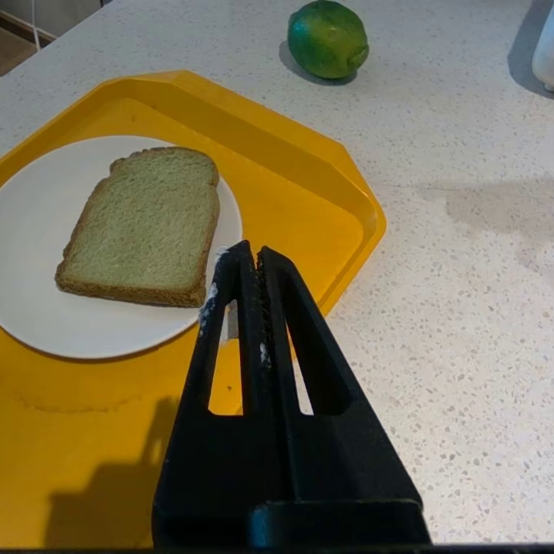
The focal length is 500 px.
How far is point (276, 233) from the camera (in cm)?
40.0
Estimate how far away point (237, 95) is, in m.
0.444
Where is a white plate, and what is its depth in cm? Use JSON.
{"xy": [72, 325], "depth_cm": 34.4}
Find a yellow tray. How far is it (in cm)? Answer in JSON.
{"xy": [28, 472], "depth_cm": 30.4}
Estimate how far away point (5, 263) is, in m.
0.367
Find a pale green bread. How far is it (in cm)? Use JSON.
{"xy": [137, 248], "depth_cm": 35.5}
